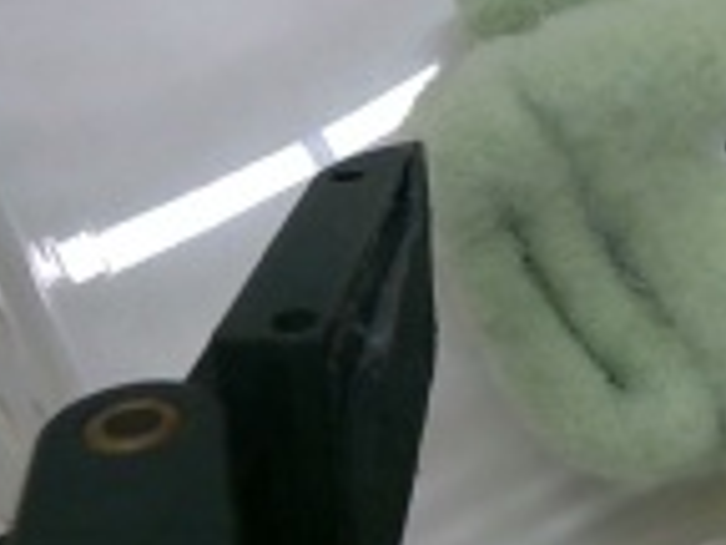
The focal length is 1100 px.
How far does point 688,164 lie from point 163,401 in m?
0.086

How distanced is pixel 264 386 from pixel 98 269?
12.2 centimetres

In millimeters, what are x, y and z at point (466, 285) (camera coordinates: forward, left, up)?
(143, -14, -2)

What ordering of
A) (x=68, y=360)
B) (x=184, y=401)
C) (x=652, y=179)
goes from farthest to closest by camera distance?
(x=68, y=360) > (x=652, y=179) > (x=184, y=401)

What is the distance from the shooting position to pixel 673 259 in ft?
0.452

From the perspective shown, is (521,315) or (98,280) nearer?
(521,315)

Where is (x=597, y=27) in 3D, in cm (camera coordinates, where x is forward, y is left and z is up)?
(13.6, -3.0, 3.1)

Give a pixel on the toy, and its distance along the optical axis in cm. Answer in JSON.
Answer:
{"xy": [703, 224], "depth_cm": 13.7}

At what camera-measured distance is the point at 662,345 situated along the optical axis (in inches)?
5.48

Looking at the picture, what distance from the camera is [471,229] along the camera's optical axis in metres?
0.140

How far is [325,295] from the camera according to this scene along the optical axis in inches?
2.96

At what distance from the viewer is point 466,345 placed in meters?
0.187

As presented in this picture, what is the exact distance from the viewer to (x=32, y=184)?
7.49 inches

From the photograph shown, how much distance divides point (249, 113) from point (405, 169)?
104mm

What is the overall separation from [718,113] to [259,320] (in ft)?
0.272

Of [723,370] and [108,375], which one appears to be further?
[108,375]

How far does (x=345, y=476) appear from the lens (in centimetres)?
7.3

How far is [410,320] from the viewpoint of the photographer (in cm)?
8.8
